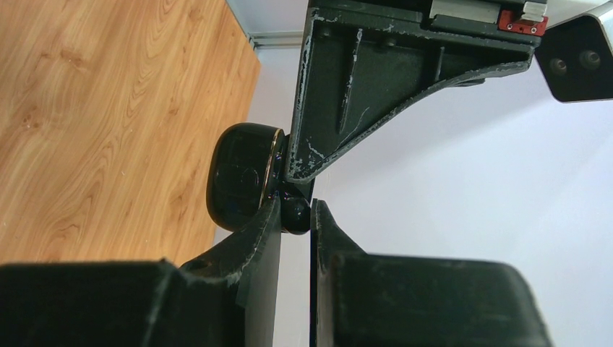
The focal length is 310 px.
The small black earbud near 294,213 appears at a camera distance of 6.0 inches.
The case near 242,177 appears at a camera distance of 5.6 inches.
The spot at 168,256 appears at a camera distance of 22.2 inches.
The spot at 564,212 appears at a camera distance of 22.5 inches.
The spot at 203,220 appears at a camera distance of 26.0 inches.
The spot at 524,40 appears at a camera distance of 5.1 inches.
